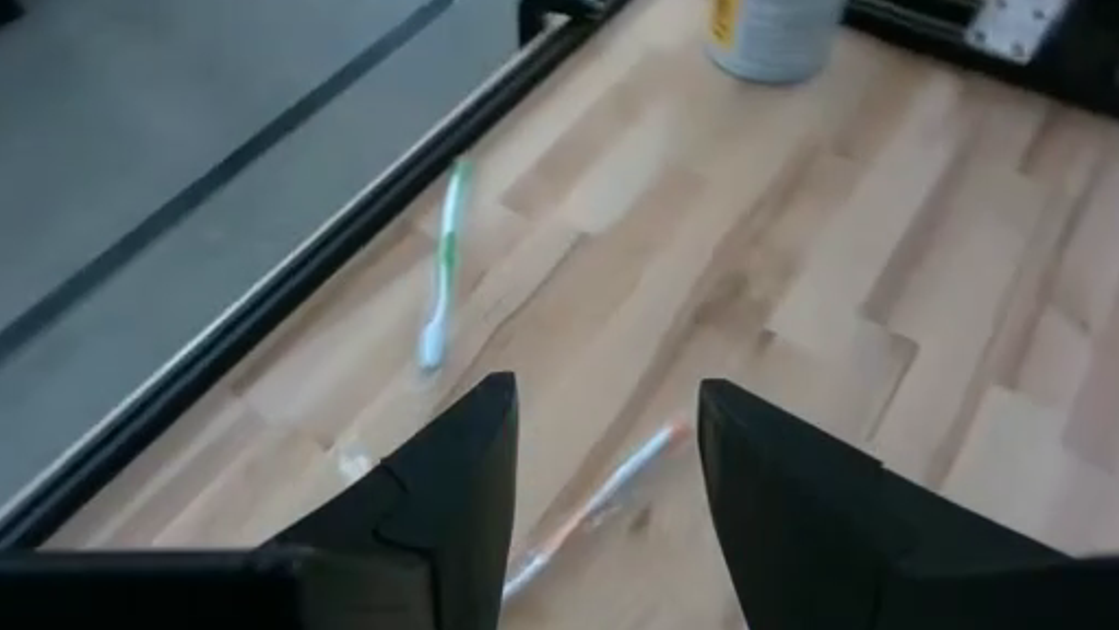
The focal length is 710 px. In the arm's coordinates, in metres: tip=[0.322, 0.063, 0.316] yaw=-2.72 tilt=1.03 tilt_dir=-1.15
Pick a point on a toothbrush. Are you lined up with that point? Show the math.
Toothbrush: pixel (446, 250)
Spot straight below the gripper: below the image
Gap right in the image ≈ -0.079 m
Gap up in the image ≈ 0.281 m
Image right, in the arm's axes = (cos(yaw), sin(yaw)) = (cos(-2.72), sin(-2.72)) = (-0.912, -0.409)
Image up, in the arm's axes = (-sin(yaw), cos(yaw)) = (0.409, -0.912)
Move = gap right * image right + gap up * image up = -0.079 * (-0.912, -0.409) + 0.281 * (0.409, -0.912) = (0.187, -0.224) m
Target = tip + move = (0.322, 0.063) + (0.187, -0.224) = (0.509, -0.161) m
Distance to move = sqrt(0.187^2 + (-0.224)^2) = 0.292 m
Lined up (within 0.02 m)? 0.292 >= 0.02, so no
